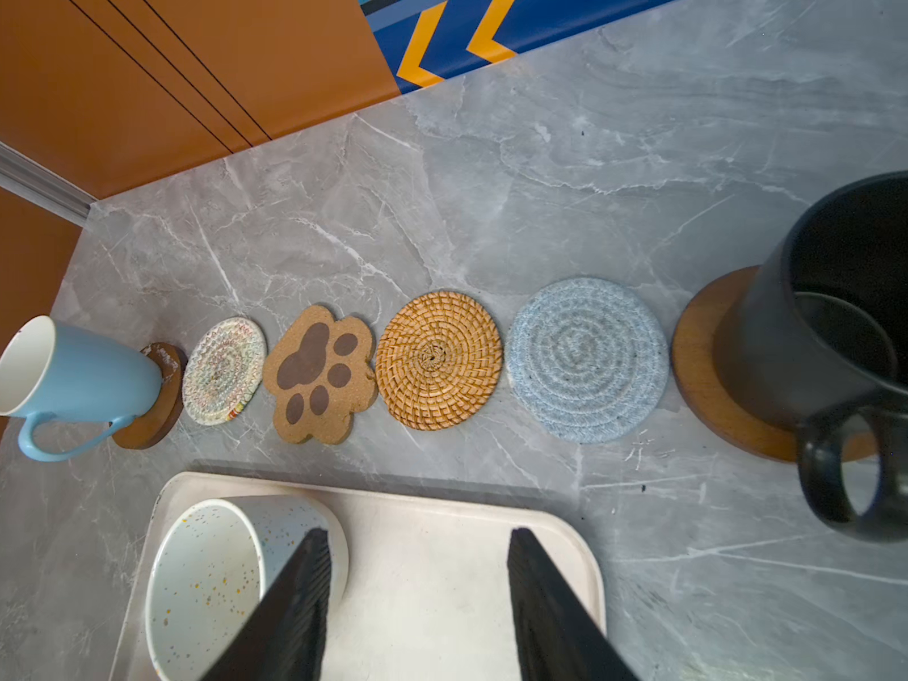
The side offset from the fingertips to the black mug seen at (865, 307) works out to 0.231 m to the right.
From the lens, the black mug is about 0.198 m away.
